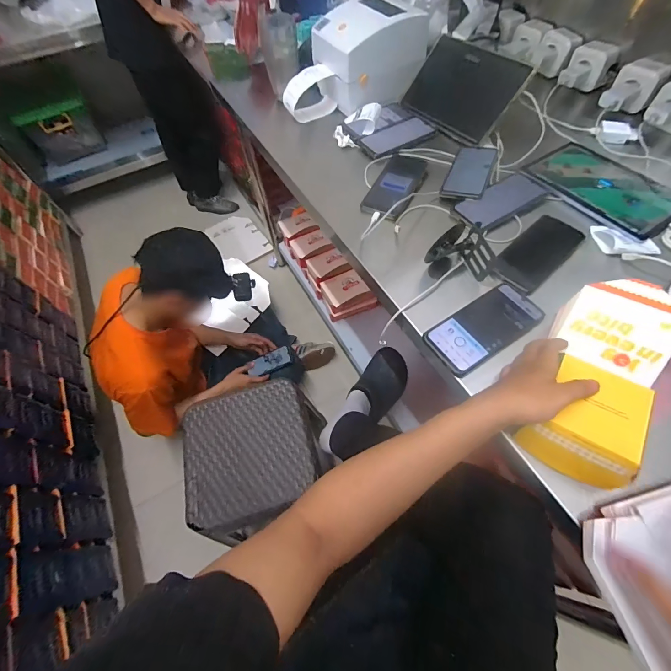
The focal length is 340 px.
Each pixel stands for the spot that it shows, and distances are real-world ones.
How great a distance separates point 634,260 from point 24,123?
288.3 cm

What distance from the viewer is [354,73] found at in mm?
737

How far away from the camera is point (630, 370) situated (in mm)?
409

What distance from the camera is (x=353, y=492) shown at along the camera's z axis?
35.2 cm

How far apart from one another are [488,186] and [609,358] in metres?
0.395

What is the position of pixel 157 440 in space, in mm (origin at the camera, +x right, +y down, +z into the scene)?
(-760, 446, 1470)

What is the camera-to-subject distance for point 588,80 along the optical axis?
0.831 m

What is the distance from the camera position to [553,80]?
892mm

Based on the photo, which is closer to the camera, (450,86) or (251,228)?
(450,86)

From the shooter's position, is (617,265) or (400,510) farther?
(617,265)

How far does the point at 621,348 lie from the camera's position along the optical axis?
41.3 cm

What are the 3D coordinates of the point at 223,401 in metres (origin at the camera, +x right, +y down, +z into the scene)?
(-0.264, 0.157, 0.811)

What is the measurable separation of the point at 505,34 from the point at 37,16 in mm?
2204

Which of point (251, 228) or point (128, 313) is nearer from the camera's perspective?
point (128, 313)

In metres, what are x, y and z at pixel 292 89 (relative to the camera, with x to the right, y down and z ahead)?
(-0.106, -0.602, 0.796)

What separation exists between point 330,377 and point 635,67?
4.295 feet

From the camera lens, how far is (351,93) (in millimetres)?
776

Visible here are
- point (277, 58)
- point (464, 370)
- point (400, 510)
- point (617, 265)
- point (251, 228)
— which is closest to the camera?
point (400, 510)

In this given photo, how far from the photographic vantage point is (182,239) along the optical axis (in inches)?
34.84

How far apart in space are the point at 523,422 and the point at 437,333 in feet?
0.570

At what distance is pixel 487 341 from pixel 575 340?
10.2cm

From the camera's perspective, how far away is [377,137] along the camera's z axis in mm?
765

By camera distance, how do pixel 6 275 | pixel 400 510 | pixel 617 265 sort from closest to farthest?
pixel 400 510 → pixel 617 265 → pixel 6 275
